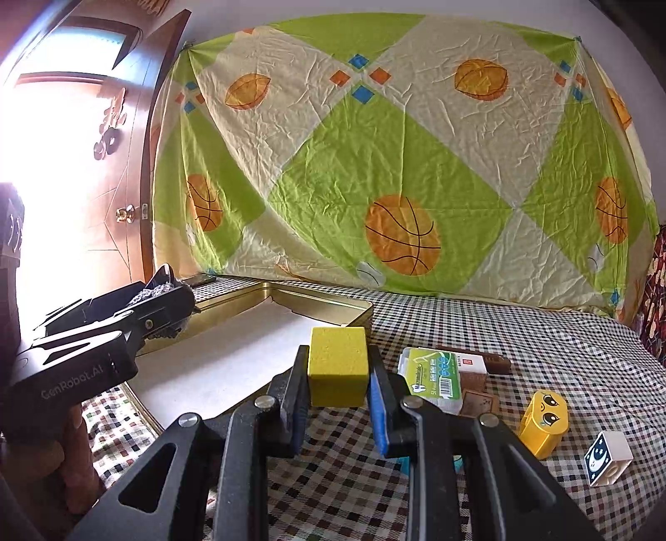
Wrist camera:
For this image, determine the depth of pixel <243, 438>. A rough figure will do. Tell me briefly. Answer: Its depth is about 59 millimetres.
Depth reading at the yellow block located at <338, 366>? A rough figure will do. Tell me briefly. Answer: 99 millimetres from the camera.
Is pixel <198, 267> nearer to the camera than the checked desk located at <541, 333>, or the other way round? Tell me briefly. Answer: That's the checked desk located at <541, 333>.
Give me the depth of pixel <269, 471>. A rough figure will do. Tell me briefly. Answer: 135 millimetres or so.
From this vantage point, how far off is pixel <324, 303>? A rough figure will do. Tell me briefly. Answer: That's 374 millimetres.
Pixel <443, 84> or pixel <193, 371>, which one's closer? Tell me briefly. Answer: Pixel <193, 371>, it seems.
